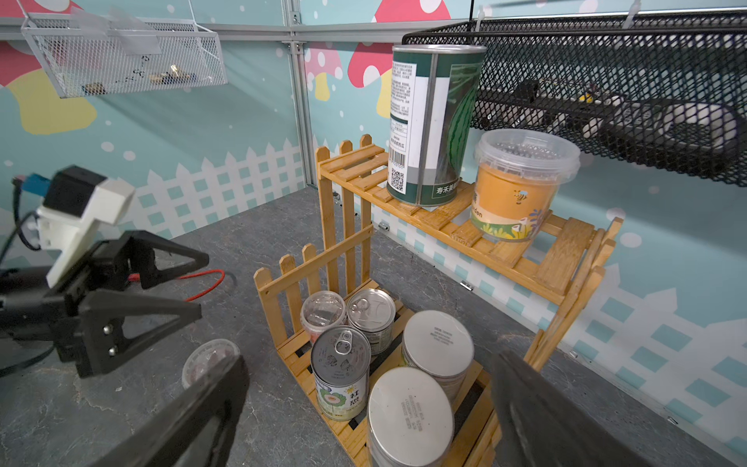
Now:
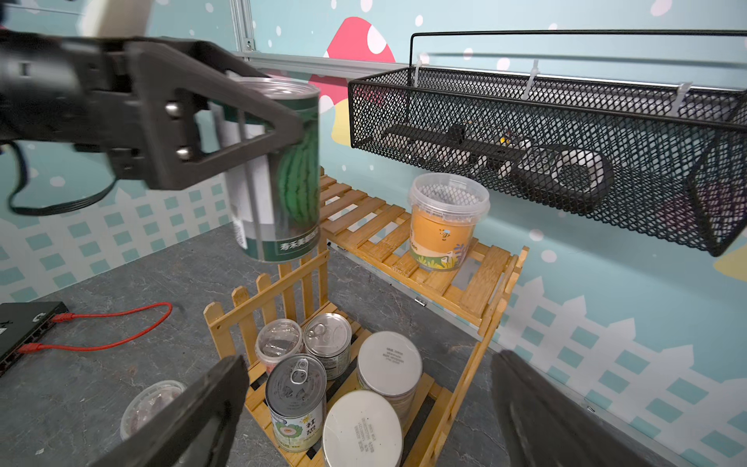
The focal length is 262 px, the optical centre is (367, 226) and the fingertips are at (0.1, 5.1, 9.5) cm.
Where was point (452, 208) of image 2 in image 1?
[534, 162]
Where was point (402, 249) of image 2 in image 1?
[462, 217]
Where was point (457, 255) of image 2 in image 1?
[532, 223]
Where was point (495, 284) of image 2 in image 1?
[578, 259]
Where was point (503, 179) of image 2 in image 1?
[588, 139]
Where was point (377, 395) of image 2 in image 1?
[424, 374]
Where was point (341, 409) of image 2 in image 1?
[386, 384]
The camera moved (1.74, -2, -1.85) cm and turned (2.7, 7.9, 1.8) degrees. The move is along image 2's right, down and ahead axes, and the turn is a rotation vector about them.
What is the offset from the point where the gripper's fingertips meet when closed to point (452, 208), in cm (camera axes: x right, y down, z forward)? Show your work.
In image 1: (534, 162)
Lens distortion: small, but non-square pixels can throw off triangulation
Estimated depth ≈ 20.5 cm
Right of the camera = (x - centre x) · depth / focal length = (452 - 367) · 20.5 / 262 = 6.7 cm
Down from the camera = (y - centre y) · depth / focal length = (208 - 226) · 20.5 / 262 = -1.4 cm
Offset = (right, down, depth) - fingertips = (6.7, -1.4, 20.5) - (0.1, 5.1, 9.5) = (6.6, -6.5, 11.0) cm
Between the fingers? no
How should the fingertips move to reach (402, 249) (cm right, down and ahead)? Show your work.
In image 1: (462, 217)
Lens distortion: small, but non-square pixels can throw off triangulation
Estimated depth ≈ 28.9 cm
Right of the camera = (x - centre x) · depth / focal length = (402 - 367) · 28.9 / 262 = 3.9 cm
Down from the camera = (y - centre y) · depth / focal length = (249 - 226) · 28.9 / 262 = 2.5 cm
Offset = (right, down, depth) - fingertips = (3.9, 2.5, 28.9) - (0.1, 5.1, 9.5) = (3.8, -2.6, 19.4) cm
Between the fingers? no
